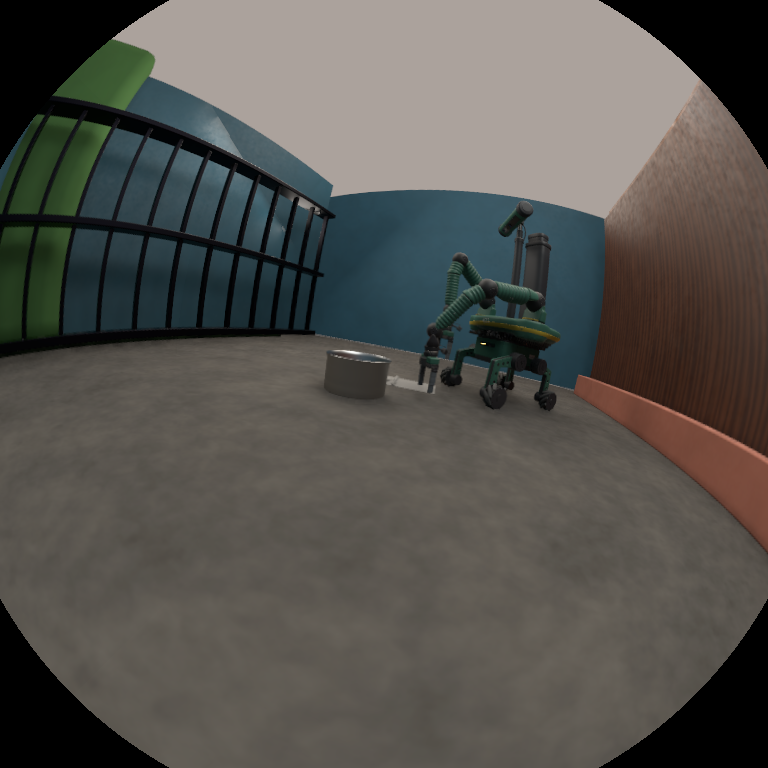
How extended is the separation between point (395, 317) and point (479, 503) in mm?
3351

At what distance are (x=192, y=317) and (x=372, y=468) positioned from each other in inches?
100.32

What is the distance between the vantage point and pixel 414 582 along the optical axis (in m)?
0.262

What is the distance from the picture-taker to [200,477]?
366 millimetres

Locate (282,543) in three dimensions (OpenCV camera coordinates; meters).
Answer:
(-0.134, 0.211, 0.289)

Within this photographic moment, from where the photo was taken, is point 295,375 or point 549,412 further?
point 549,412

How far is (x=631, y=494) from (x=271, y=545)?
0.862m

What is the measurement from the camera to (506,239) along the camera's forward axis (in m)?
2.841

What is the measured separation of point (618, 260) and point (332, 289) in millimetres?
3855

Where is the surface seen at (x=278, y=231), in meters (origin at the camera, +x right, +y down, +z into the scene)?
(-1.309, -1.892, 2.736)

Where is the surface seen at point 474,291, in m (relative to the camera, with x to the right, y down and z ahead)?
(0.388, -0.396, 1.045)

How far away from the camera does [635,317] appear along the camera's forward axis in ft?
4.657

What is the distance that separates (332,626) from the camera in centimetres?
18.6

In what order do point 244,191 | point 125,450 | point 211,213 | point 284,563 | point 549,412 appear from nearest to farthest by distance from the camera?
1. point 284,563
2. point 125,450
3. point 549,412
4. point 211,213
5. point 244,191

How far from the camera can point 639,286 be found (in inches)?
52.49

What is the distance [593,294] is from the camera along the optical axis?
2497mm

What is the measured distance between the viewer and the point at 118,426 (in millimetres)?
403

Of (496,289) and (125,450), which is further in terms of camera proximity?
(496,289)

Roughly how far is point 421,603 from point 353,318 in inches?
151.71

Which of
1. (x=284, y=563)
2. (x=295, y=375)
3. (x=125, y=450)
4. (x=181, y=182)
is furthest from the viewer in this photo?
(x=181, y=182)

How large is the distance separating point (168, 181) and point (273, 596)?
2.897 m

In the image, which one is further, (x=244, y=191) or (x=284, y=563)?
(x=244, y=191)

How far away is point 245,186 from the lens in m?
2.047
